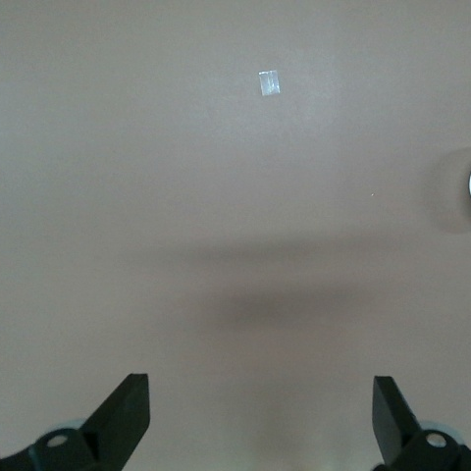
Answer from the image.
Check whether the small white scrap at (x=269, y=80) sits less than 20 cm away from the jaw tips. No
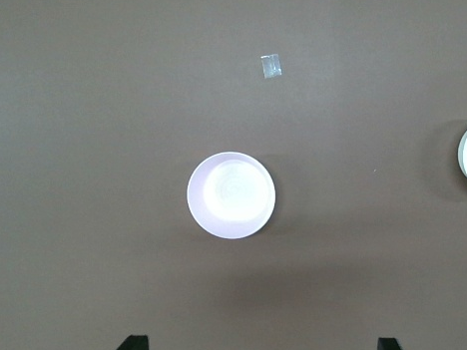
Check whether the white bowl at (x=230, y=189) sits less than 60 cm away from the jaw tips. Yes
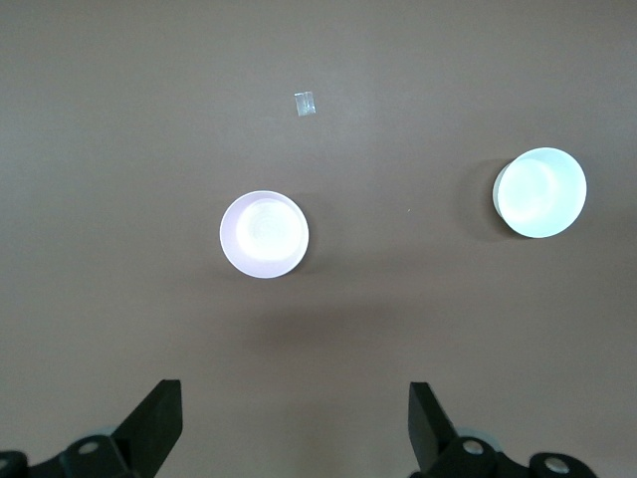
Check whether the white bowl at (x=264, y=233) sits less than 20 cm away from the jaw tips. No
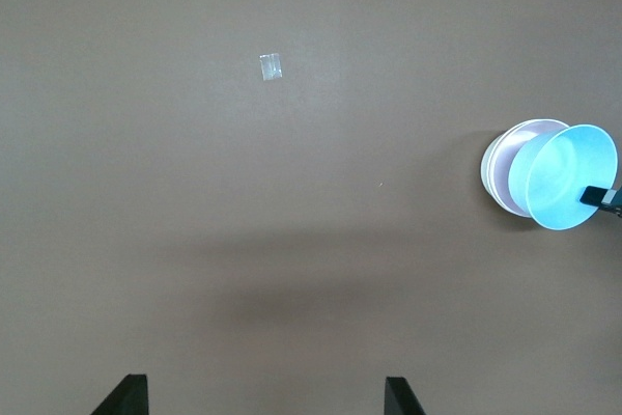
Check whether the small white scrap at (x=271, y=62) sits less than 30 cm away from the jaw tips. No
